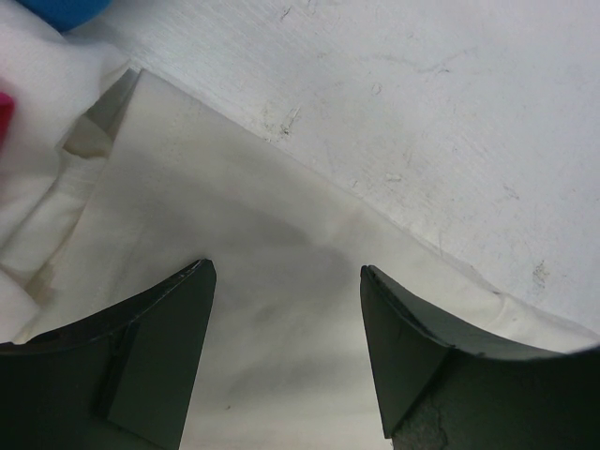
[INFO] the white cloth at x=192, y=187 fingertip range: 5.0 centimetres.
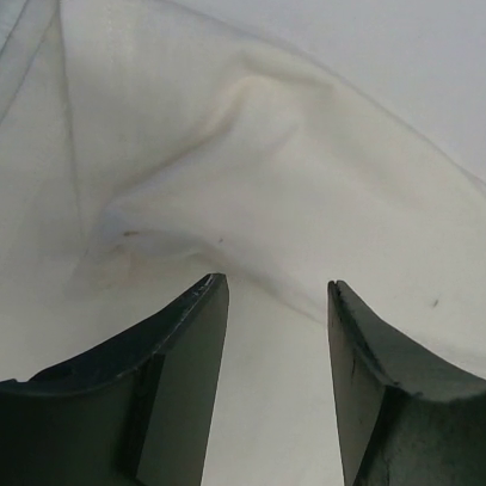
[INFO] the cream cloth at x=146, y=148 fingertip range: 7.8 centimetres.
